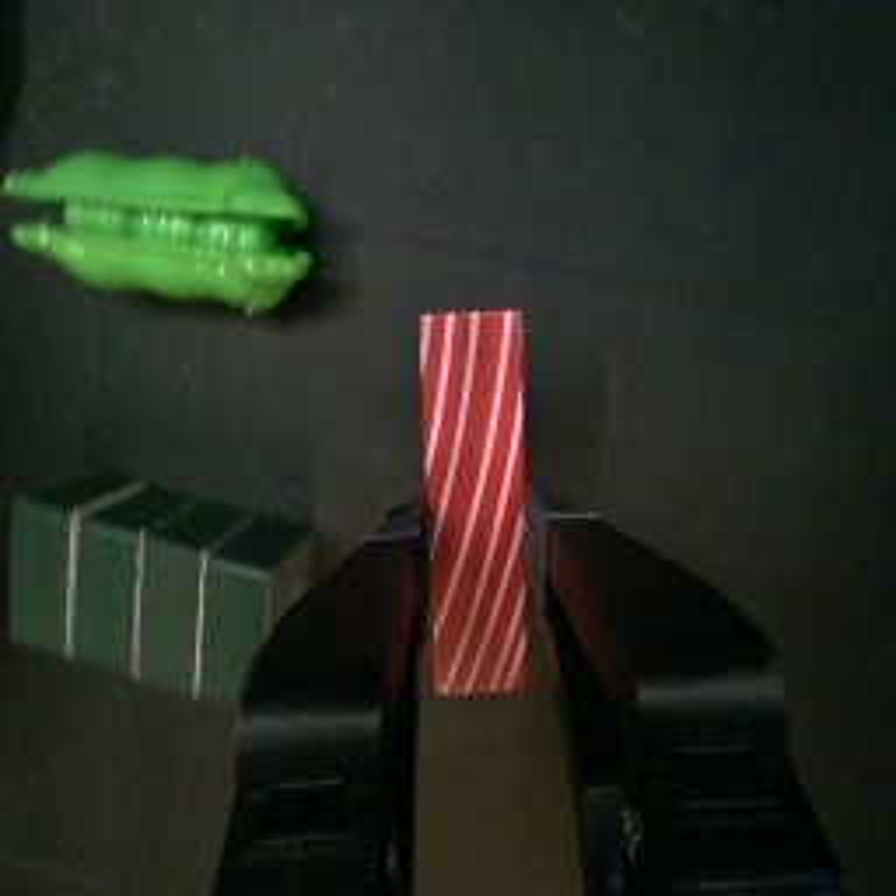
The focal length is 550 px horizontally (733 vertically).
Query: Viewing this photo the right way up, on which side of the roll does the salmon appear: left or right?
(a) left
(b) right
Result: (b)
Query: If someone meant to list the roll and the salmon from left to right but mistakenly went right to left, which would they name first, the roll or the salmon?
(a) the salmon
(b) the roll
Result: (a)
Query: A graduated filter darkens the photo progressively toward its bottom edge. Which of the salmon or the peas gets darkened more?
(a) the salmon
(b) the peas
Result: (a)
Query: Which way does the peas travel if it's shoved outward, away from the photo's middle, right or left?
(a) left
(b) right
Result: (a)
